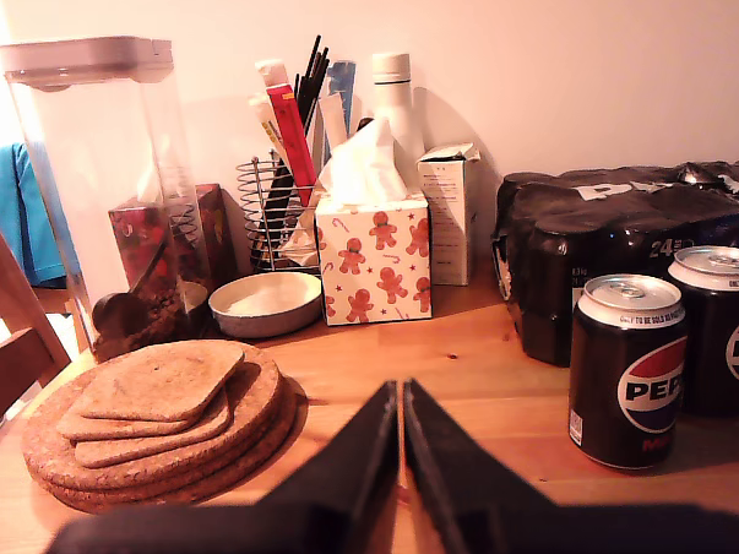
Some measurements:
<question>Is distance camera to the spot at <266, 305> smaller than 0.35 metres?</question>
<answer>No</answer>
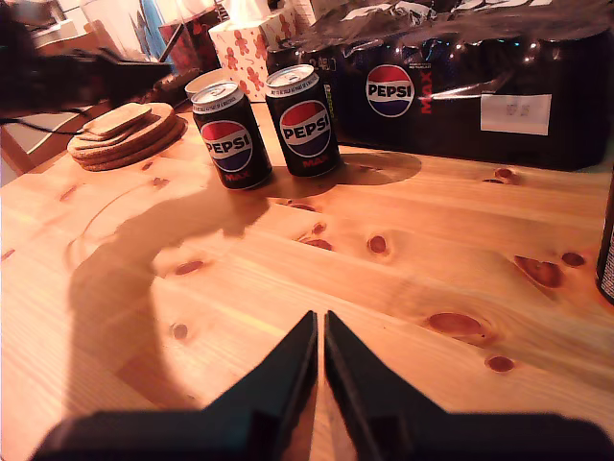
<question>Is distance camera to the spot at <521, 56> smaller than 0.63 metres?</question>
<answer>Yes</answer>
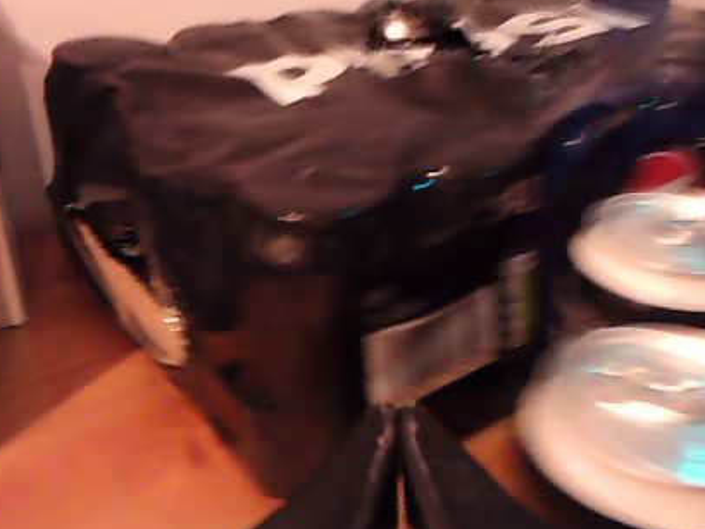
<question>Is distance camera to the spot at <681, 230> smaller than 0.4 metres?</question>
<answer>Yes</answer>
